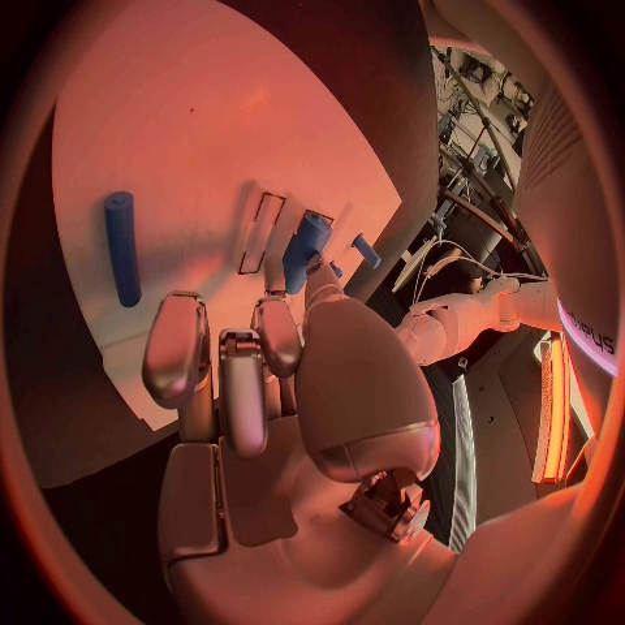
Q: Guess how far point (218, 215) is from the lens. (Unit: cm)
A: roughly 9.5 centimeters
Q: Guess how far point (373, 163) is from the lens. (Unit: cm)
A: roughly 15.4 centimeters
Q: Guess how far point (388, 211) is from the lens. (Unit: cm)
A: roughly 26.1 centimeters
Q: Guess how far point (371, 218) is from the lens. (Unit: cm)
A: roughly 23.6 centimeters
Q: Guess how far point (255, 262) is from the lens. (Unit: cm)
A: roughly 13.2 centimeters
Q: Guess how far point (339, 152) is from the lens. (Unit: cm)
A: roughly 12.1 centimeters
